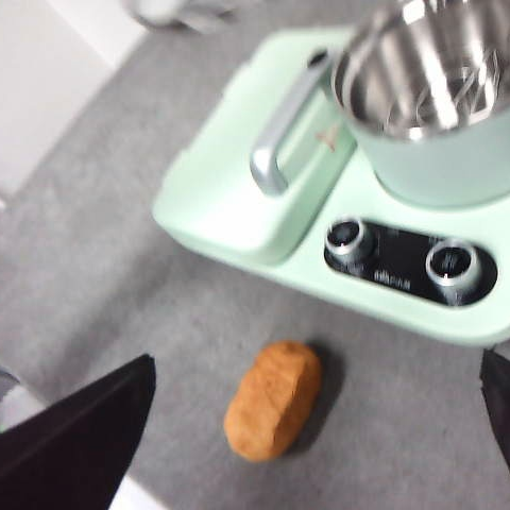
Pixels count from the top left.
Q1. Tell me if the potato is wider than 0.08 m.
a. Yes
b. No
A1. b

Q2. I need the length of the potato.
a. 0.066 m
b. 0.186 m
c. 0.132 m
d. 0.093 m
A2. d

